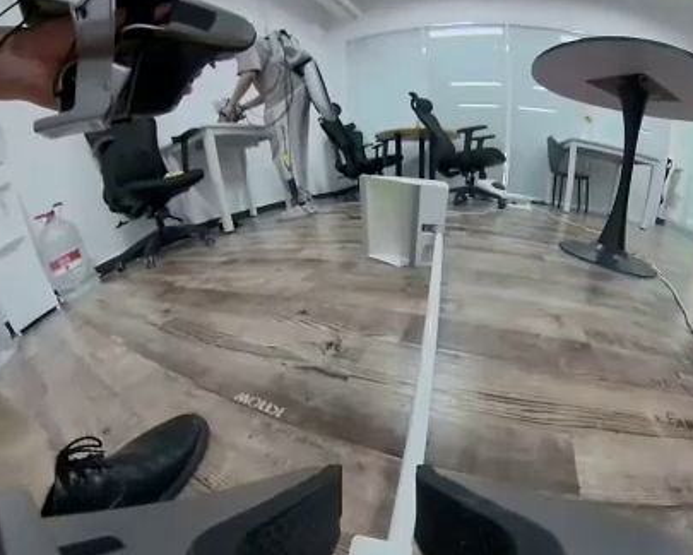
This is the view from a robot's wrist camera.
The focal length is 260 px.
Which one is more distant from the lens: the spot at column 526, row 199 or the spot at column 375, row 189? the spot at column 526, row 199
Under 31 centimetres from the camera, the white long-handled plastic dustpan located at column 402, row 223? no
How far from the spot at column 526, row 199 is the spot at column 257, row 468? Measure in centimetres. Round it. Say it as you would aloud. three hundred ninety-four centimetres
